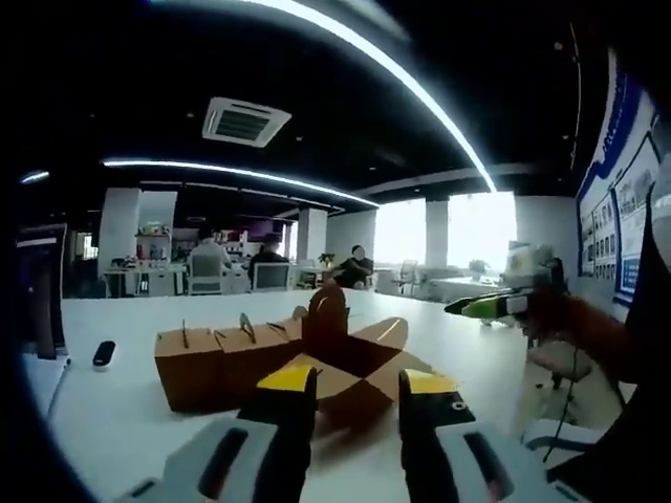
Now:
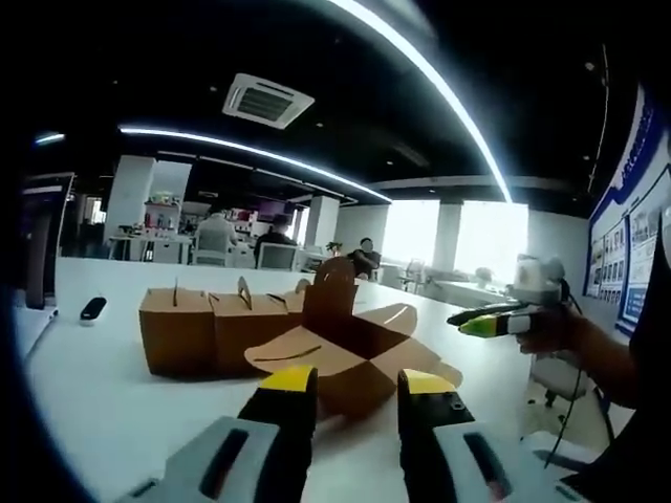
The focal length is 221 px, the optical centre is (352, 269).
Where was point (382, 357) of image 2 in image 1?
[377, 373]
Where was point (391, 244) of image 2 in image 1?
[382, 249]
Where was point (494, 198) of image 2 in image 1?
[479, 189]
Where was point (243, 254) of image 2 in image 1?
[238, 276]
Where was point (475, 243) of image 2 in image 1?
[466, 237]
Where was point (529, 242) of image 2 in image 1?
[519, 228]
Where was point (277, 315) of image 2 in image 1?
[279, 345]
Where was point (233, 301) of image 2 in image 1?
[237, 336]
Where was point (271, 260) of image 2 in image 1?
[265, 279]
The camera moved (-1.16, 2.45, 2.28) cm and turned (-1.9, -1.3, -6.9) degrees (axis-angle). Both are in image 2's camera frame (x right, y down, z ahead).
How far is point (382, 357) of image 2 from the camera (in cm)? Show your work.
Same point in image 1: (377, 373)
Lens distortion: too large to triangulate
Depth by eye ≈ 19.1 cm
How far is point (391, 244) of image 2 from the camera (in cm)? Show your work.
Same point in image 1: (382, 249)
Lens distortion: small
Without the rotation = (382, 249) rotated by (1.9, 1.3, 6.9) degrees = (390, 246)
Parallax in y = 246 - 244 = 2 px, too small to triangulate
Depth by eye ≈ 506.7 cm
